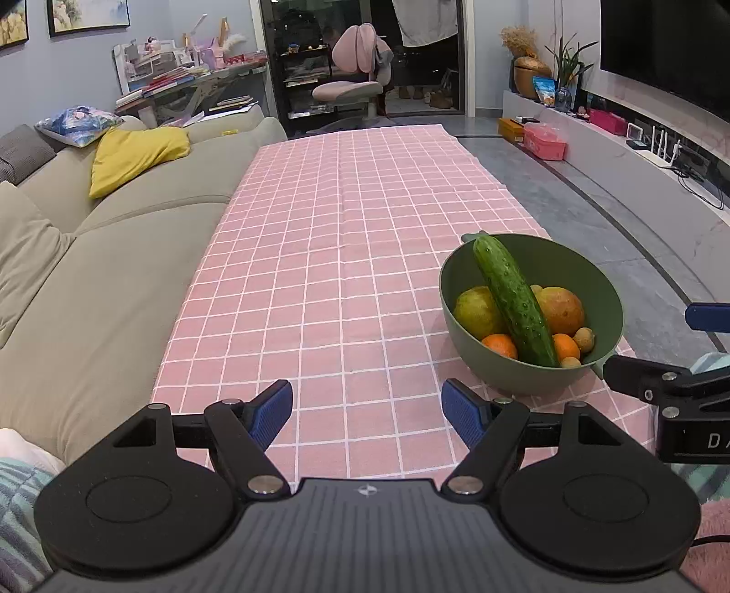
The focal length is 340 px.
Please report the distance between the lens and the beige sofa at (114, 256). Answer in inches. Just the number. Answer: 23.1
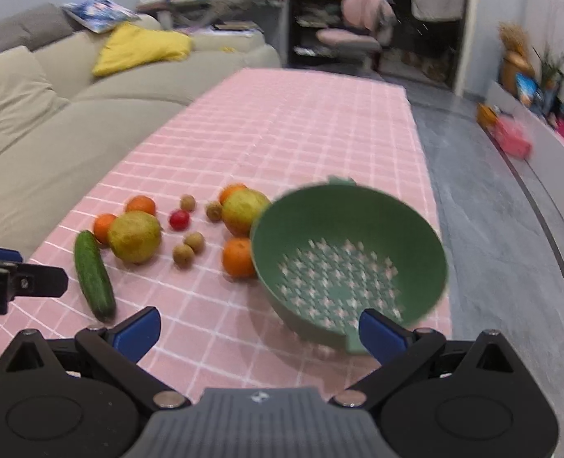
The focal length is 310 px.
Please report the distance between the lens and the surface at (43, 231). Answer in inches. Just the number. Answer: 16.1
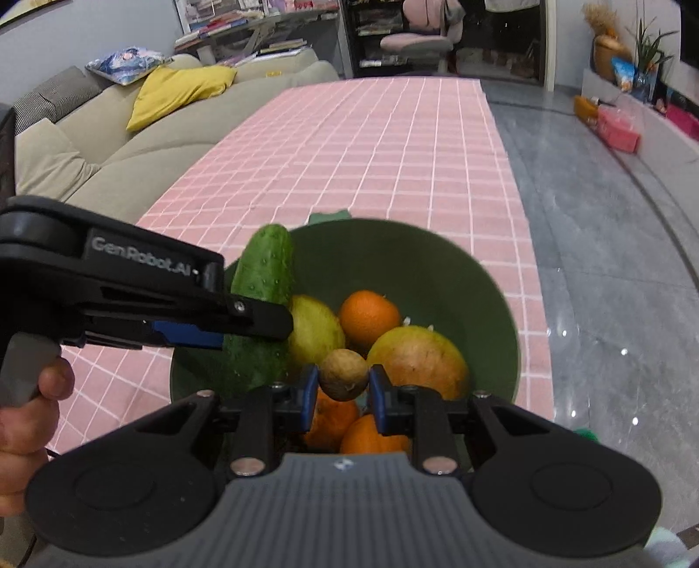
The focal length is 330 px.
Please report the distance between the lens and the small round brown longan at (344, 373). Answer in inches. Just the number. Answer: 5.5
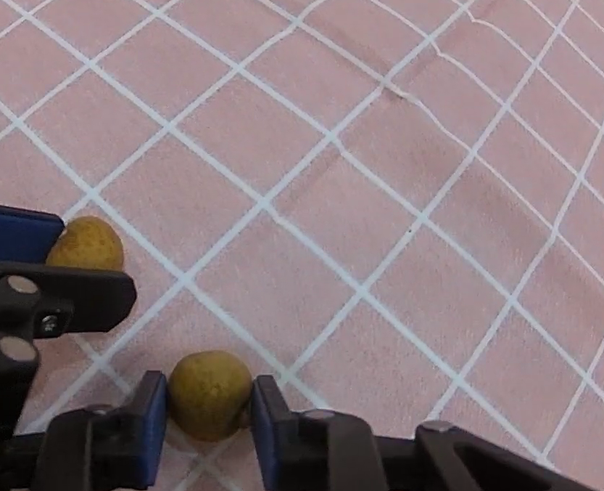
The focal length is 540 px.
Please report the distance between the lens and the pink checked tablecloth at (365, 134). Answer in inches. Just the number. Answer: 8.0
